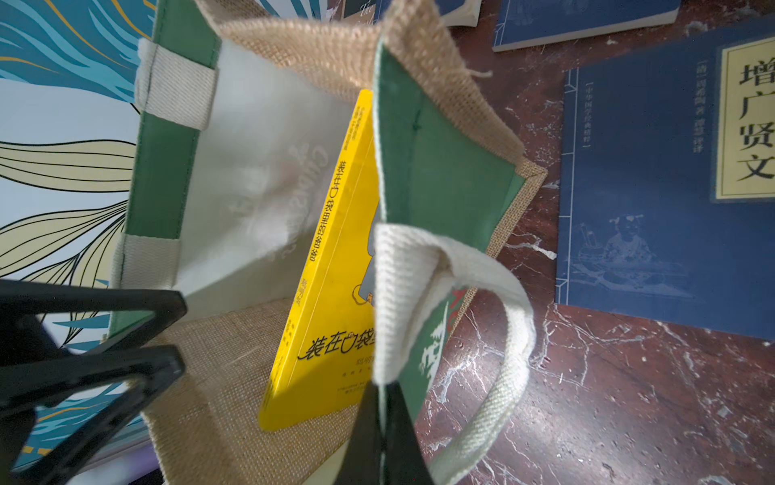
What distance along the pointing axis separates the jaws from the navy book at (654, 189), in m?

0.129 m

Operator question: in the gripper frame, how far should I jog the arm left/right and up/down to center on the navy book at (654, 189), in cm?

right by 19.6 cm, up by 3.0 cm

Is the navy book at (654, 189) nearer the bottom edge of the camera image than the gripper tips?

no

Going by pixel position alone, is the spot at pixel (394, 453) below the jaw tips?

yes

